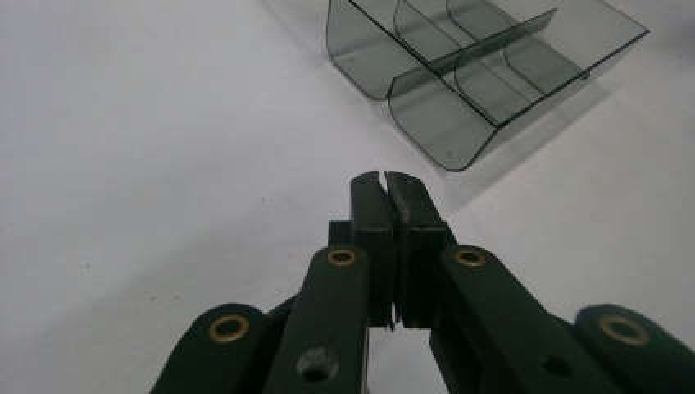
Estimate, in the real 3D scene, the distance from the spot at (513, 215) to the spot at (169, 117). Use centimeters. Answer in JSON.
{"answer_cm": 18.9}

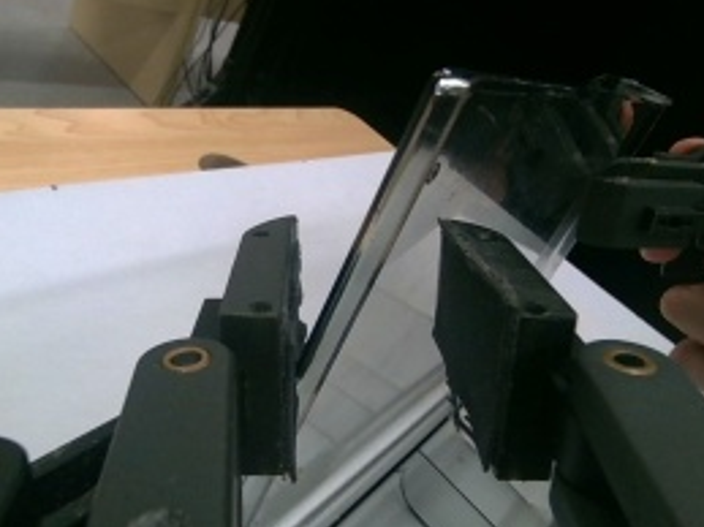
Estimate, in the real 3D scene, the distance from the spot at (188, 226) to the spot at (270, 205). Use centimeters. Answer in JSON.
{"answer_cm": 7.2}

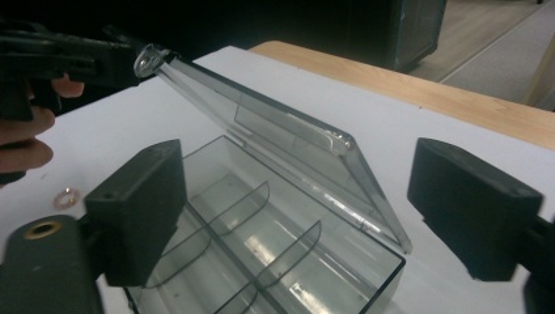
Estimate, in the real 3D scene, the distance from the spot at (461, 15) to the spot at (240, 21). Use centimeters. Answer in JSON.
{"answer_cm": 233.3}

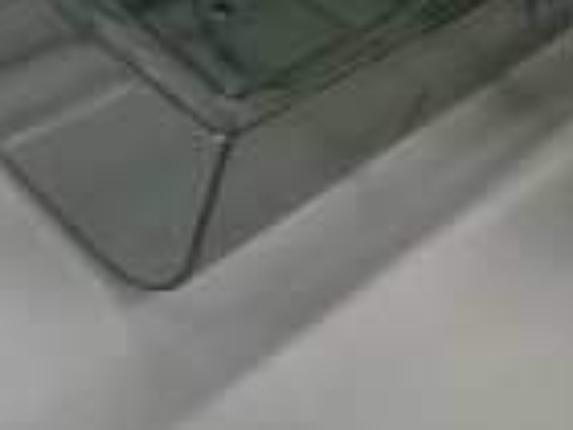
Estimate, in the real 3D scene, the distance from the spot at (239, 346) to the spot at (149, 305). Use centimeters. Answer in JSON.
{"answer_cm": 1.7}

